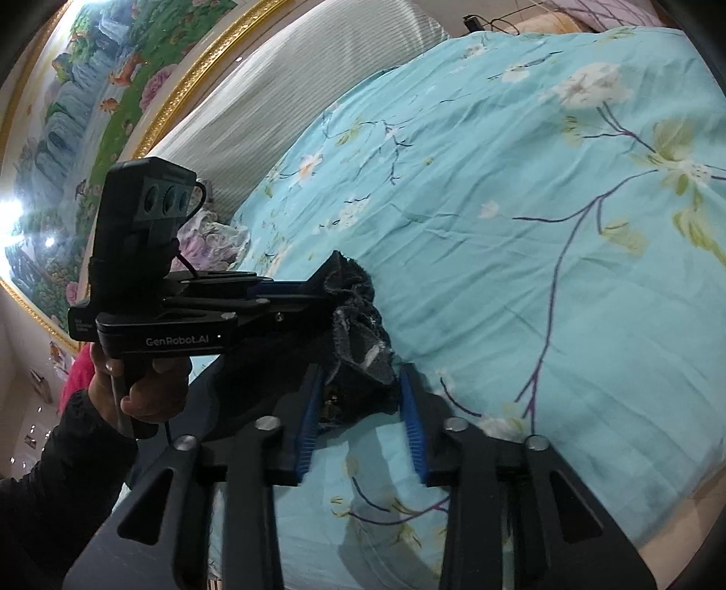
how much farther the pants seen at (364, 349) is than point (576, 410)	0.063 meters
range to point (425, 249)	0.152 meters
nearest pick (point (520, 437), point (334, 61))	point (520, 437)
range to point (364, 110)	0.432 meters
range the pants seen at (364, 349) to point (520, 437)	0.076 meters
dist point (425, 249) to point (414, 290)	0.026 meters
